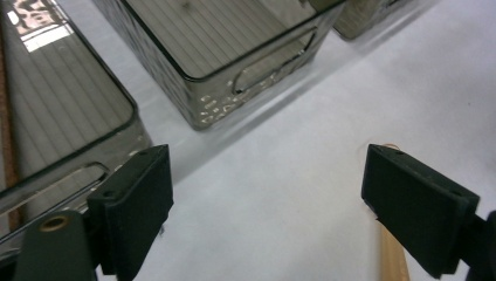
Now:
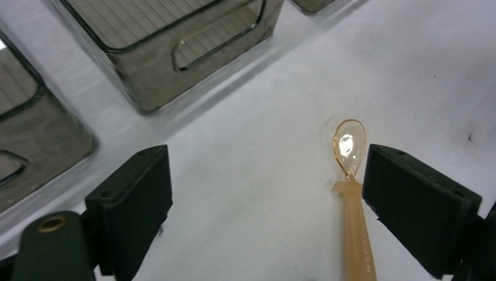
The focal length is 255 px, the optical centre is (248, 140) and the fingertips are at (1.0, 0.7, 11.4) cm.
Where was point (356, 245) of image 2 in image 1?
[392, 263]
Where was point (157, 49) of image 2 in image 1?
[225, 77]
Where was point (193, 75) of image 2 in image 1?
[244, 96]
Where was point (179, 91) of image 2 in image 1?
[230, 110]
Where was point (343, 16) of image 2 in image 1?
[380, 43]
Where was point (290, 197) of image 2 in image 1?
[329, 214]
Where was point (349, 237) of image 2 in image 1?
[386, 256]
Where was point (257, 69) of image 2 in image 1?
[300, 91]
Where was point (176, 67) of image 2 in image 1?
[234, 90]
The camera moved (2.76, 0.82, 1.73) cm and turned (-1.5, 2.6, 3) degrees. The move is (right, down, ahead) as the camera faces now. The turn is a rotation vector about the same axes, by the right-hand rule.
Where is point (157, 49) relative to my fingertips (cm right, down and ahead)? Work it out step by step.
Same point in image 1: (225, 77)
Lens distortion: small
With the camera's turn undone = (225, 77) rotated by (1.5, -2.6, -3) degrees = (210, 71)
Parallax in x = 210 - 157 = 53 px
Pixels from centre = 210 - 248 = -38 px
Depth = (focal length * move right - pixels from centre * move ahead) / parallax = (255 * 2.76 - (-38) * 1.73) / 53 = (703.8 - (-65.74)) / 53 = 769.54 / 53 = 14.5 cm
Right of the camera = (x - centre x) * depth / focal length = (157 - 248) * 14.5 / 255 = -5.2 cm
Down from the camera = (y - centre y) * depth / focal length = (49 - 140) * 14.5 / 255 = -5.2 cm
Offset = (right, down, depth) - fingertips = (-5.2, -5.2, 14.5) - (1.0, 0.7, 11.4) = (-6.2, -5.9, 3.1) cm
Is that point where the fingertips would close? no
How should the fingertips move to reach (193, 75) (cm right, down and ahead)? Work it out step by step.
Same point in image 1: (244, 96)
Lens distortion: small
With the camera's turn undone = (244, 96) rotated by (1.5, -2.6, -3) degrees = (230, 90)
Parallax in x = 230 - 193 = 37 px
Pixels from centre = 230 - 248 = -18 px
Depth = (focal length * move right - pixels from centre * move ahead) / parallax = (255 * 2.76 - (-18) * 1.73) / 37 = (703.8 - (-31.14)) / 37 = 734.94 / 37 = 19.9 cm
Right of the camera = (x - centre x) * depth / focal length = (193 - 248) * 19.9 / 255 = -4.3 cm
Down from the camera = (y - centre y) * depth / focal length = (75 - 140) * 19.9 / 255 = -5.1 cm
Offset = (right, down, depth) - fingertips = (-4.3, -5.1, 19.9) - (1.0, 0.7, 11.4) = (-5.3, -5.8, 8.5) cm
Is that point where the fingertips would close? no
